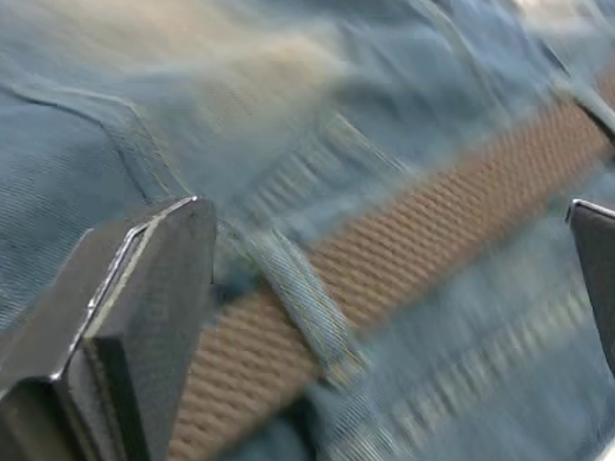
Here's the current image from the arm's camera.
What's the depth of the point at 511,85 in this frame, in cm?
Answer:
24.4 centimeters.
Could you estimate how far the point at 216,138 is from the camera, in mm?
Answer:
Roughly 195 millimeters from the viewpoint.
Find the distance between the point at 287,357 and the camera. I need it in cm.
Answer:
It's about 13.8 centimeters away.
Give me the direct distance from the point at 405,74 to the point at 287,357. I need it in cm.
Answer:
Roughly 12.2 centimeters in a straight line.
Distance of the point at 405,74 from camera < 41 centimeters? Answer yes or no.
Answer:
yes
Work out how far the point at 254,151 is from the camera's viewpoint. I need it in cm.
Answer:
It's 21.0 centimeters away.
